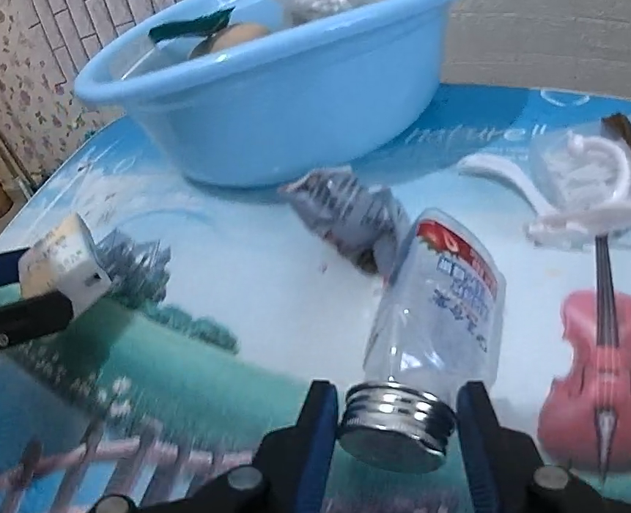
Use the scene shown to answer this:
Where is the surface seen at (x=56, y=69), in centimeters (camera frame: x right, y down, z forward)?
(-78.9, -54.5, 109.0)

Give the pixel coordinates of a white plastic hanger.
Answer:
[593,191]

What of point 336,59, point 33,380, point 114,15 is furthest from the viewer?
point 114,15

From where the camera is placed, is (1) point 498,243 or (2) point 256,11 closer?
(1) point 498,243

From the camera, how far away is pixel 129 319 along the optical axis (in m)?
0.213

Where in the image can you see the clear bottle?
(440, 310)

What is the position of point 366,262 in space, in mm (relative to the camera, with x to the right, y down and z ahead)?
(22, 3, 195)

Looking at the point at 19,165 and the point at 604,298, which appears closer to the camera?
the point at 604,298

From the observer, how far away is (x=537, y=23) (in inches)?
23.54

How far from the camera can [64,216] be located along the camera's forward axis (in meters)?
0.324

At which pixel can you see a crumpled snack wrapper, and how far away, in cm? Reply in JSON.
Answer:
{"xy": [351, 220], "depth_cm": 17.0}

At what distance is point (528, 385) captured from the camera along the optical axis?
13.5 centimetres

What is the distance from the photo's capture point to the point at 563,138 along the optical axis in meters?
0.180

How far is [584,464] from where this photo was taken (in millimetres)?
110

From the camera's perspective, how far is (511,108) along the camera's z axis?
0.255 metres

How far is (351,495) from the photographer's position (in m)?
0.128

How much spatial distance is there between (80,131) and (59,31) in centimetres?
36.5

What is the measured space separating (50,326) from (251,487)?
0.505 feet

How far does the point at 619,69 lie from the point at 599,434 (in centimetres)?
73.0

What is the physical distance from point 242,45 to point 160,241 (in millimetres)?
135
